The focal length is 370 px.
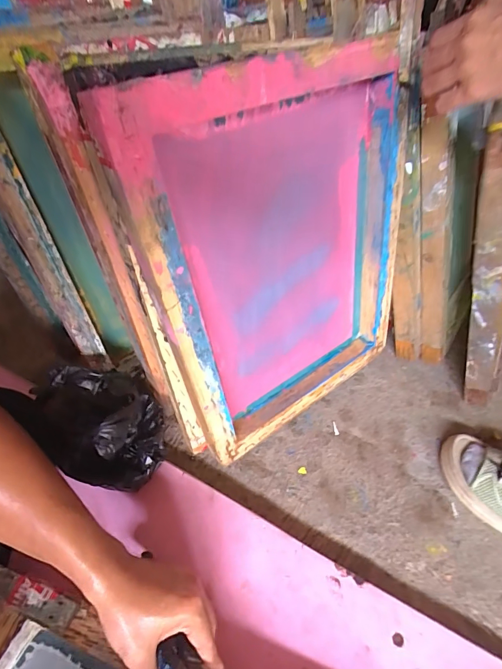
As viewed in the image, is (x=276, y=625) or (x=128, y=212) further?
(x=276, y=625)

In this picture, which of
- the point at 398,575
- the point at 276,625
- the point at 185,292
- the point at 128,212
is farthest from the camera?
the point at 398,575

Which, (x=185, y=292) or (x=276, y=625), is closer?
(x=185, y=292)

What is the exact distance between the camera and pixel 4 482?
350 mm

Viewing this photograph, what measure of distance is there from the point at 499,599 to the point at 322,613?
24.2cm

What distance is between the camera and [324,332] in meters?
0.616

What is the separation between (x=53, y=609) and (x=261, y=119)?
0.546m

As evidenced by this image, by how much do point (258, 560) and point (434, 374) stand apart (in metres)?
0.463

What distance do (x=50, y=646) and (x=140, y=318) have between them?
0.379 m

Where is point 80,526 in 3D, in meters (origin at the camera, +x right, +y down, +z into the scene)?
(-0.169, 0.191, 0.363)

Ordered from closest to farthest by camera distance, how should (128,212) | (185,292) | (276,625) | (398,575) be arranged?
1. (128,212)
2. (185,292)
3. (276,625)
4. (398,575)

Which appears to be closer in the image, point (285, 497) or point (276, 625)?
point (276, 625)

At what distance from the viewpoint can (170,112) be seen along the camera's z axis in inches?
12.10

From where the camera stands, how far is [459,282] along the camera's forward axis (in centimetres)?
78.6

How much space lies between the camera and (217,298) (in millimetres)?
473

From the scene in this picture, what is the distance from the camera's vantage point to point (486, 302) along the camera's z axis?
0.536 meters

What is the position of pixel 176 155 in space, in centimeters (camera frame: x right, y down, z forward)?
(-7.0, -16.6, 34.9)

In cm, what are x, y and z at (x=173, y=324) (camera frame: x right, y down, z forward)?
(-8.1, -1.0, 38.5)

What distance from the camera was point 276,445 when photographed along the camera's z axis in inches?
23.21

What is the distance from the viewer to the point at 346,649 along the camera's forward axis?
411 mm

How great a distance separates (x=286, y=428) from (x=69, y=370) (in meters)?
0.341

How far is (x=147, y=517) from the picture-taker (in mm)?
485

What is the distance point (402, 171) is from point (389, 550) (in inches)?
20.31
